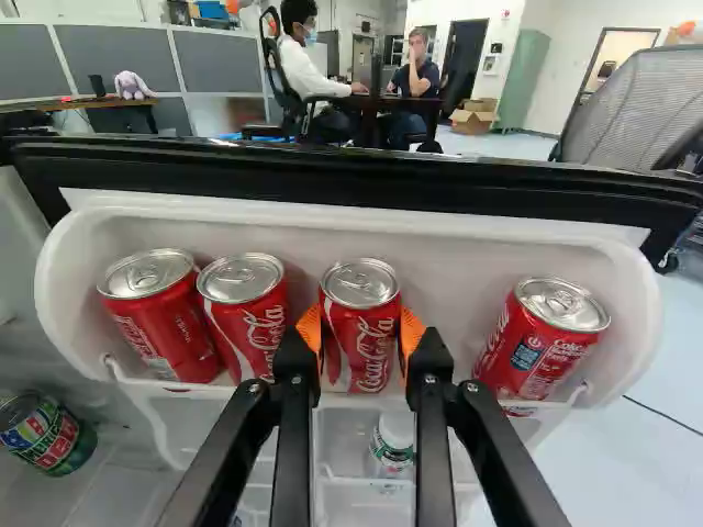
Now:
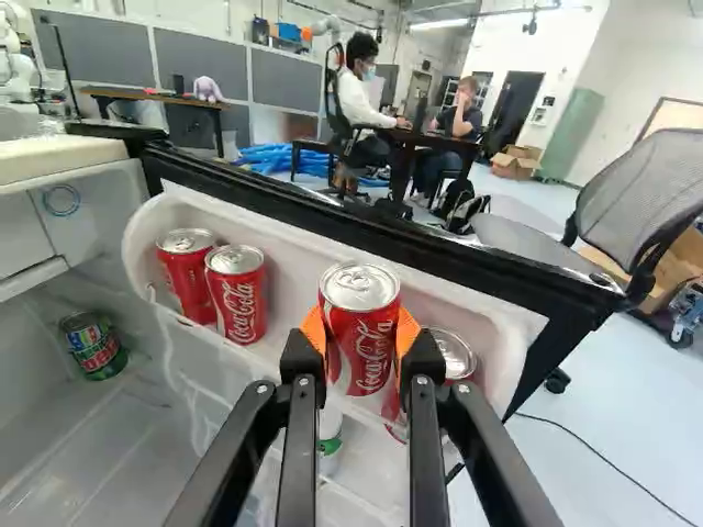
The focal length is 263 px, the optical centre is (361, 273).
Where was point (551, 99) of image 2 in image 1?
[499, 45]
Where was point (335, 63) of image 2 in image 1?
[271, 31]
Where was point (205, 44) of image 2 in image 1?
[119, 34]
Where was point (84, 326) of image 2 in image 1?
[20, 418]
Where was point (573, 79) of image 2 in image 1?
[518, 21]
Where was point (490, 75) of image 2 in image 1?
[433, 28]
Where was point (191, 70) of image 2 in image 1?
[109, 68]
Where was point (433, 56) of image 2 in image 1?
[371, 16]
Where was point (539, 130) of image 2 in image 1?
[492, 79]
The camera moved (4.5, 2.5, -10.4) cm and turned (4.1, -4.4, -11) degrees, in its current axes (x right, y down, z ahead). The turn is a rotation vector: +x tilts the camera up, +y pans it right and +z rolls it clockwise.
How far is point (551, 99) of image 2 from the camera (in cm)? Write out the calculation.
Match in image 1: (499, 45)
Lens distortion: small
Corrected for the turn = (499, 45) rotated by (-4.1, 4.4, 11) degrees = (557, 97)
Parallax in x = 557 - 551 = 6 px, too small to triangulate
Depth ≈ 544.6 cm
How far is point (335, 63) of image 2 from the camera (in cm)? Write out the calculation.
Match in image 1: (271, 31)
Lens distortion: small
Corrected for the turn = (271, 31) rotated by (-4.1, 4.4, 11) degrees = (340, 57)
Parallax in y = 57 - 63 = -6 px, too small to triangulate
Depth ≈ 206.9 cm
